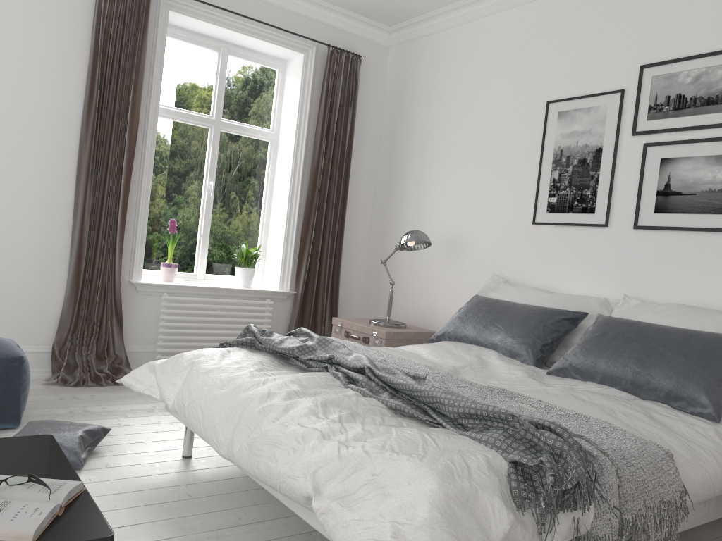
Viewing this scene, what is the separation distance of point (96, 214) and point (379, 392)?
8.93ft

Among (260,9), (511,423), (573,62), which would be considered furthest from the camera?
(260,9)

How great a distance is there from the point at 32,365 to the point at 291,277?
6.51 feet

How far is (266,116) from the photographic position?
17.3ft

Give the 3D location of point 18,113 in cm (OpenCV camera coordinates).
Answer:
(-214, -98, 391)

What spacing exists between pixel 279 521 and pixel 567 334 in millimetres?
1837

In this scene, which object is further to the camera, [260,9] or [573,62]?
[260,9]

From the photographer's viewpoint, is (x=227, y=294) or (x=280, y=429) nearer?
(x=280, y=429)

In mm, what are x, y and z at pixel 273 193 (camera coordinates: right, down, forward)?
(-740, -656, 5315)

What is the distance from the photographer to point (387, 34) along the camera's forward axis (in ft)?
17.9

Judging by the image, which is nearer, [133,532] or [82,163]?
[133,532]

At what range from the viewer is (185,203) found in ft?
16.2

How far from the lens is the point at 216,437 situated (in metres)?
2.27

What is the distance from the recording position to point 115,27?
4.11m

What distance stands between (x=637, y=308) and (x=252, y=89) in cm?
348

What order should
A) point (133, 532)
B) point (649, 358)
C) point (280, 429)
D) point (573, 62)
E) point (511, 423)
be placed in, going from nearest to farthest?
point (511, 423)
point (280, 429)
point (133, 532)
point (649, 358)
point (573, 62)

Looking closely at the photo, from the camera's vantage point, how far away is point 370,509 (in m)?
1.56

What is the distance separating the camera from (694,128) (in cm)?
331

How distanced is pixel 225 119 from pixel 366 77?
1.28 meters

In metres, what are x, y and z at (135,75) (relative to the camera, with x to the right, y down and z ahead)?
(-1.52, -1.31, 4.21)

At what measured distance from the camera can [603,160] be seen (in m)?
3.73

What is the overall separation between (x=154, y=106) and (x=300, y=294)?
179 cm

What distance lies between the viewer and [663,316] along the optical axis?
307 centimetres
